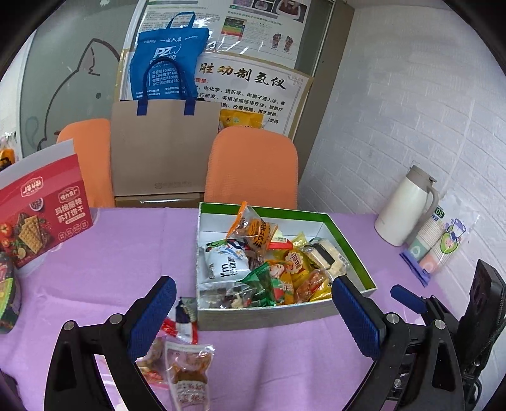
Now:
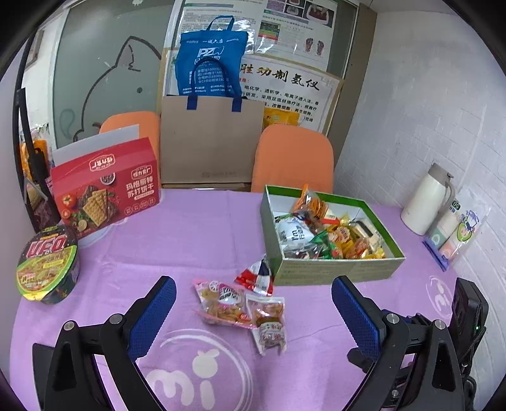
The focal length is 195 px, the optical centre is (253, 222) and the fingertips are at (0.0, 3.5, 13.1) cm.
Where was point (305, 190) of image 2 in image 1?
[242, 210]
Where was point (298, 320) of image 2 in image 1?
[228, 374]
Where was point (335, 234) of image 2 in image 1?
[281, 265]
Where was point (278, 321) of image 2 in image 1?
[199, 379]
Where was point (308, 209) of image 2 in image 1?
[245, 234]
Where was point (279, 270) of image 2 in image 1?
[199, 319]
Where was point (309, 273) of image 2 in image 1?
[240, 321]
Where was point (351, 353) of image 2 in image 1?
out of view
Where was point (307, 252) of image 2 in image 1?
[237, 295]
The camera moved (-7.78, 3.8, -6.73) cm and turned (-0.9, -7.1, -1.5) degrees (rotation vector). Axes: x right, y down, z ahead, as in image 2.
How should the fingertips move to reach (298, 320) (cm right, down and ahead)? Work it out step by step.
In image 1: (228, 374)
Lens distortion: too large to triangulate
Depth by eye: about 26.0 cm
Right of the camera: about 6.6 cm
Down from the camera: about 14.6 cm
Offset = (right, down, depth) - fingertips = (6.6, 14.6, 26.0) - (0.0, 3.5, 13.1) = (6.6, 11.1, 12.9) cm
Between the fingers? no
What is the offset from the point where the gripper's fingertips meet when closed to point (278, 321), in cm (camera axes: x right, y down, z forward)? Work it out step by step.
In image 1: (199, 379)
Lens distortion: too large to triangulate
Depth by eye: about 23.3 cm
Right of the camera: about 3.3 cm
Down from the camera: about 13.1 cm
Offset = (right, down, depth) - fingertips = (3.3, 13.1, 23.3) - (0.0, 3.5, 13.1) = (3.3, 9.6, 10.2) cm
Between the fingers? no
